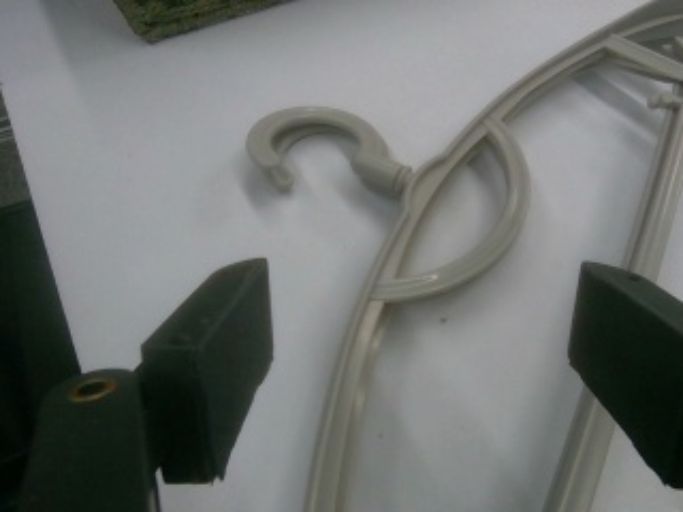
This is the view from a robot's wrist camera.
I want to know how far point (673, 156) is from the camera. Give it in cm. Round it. Roughly 22 cm.
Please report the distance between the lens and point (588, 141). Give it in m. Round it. 0.25 m, roughly.
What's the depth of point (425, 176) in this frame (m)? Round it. I'd estimate 0.23 m.
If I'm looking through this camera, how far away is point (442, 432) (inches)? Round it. Point (442, 432) sits about 7 in away.
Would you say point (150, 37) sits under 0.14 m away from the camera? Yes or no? no
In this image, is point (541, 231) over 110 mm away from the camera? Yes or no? yes
